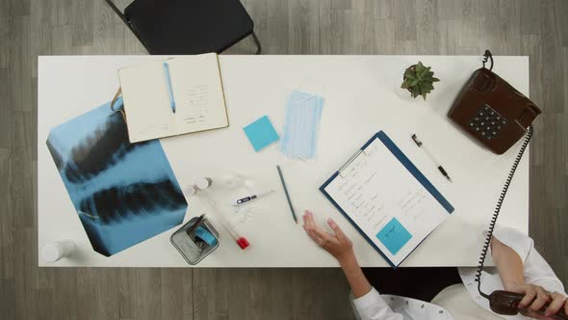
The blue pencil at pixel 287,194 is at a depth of 1.27 meters.
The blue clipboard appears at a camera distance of 1.27 meters.
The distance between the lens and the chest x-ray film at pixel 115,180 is 1.29 meters.
